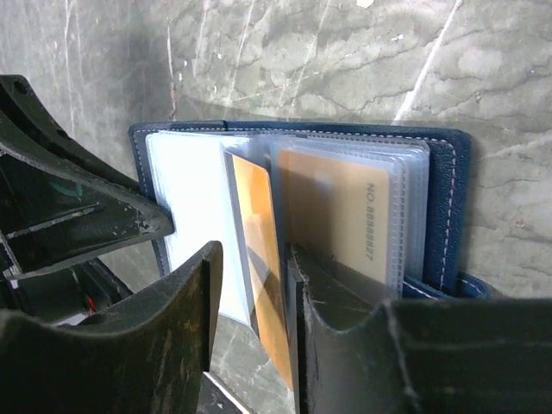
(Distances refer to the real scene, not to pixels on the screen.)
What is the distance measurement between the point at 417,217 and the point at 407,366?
8.0 centimetres

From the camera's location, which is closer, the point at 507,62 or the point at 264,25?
the point at 507,62

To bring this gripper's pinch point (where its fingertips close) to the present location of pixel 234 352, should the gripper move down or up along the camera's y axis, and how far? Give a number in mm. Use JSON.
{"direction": "down", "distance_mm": 72}

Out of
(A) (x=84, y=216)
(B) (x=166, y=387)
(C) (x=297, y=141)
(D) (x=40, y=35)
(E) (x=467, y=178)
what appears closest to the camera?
(B) (x=166, y=387)

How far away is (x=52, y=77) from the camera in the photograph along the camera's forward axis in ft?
1.144

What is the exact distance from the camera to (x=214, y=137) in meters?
0.155

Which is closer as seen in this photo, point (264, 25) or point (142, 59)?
point (264, 25)

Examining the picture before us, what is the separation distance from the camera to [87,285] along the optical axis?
0.413 metres

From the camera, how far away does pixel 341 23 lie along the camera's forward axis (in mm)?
120

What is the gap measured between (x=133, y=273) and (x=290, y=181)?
0.245 m

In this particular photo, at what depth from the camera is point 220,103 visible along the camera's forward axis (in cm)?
17.5

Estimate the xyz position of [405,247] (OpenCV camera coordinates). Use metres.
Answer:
(0.038, 0.012, 0.111)

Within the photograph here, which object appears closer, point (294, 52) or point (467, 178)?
point (467, 178)

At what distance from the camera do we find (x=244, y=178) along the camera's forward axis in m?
0.145

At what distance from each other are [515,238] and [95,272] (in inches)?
16.00

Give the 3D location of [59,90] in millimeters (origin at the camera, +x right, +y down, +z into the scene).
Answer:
(-204, -110, 345)

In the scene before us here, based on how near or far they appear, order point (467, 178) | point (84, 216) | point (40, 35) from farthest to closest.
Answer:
point (40, 35) > point (84, 216) > point (467, 178)

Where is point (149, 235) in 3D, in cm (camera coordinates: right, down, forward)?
(-6.6, 1.5, 19.5)

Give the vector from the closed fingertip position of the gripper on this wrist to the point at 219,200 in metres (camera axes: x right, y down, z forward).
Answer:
(-0.016, -0.021, 0.016)

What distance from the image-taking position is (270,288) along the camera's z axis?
0.152 metres

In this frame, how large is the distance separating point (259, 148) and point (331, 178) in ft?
0.119

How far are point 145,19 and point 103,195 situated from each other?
10.0 centimetres

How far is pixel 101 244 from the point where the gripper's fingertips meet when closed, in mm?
96

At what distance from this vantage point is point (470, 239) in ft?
0.358

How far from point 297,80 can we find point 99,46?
185mm

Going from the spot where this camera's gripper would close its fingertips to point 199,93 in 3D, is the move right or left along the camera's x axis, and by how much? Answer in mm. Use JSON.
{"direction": "left", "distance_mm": 29}

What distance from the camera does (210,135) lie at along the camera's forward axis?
0.157 metres
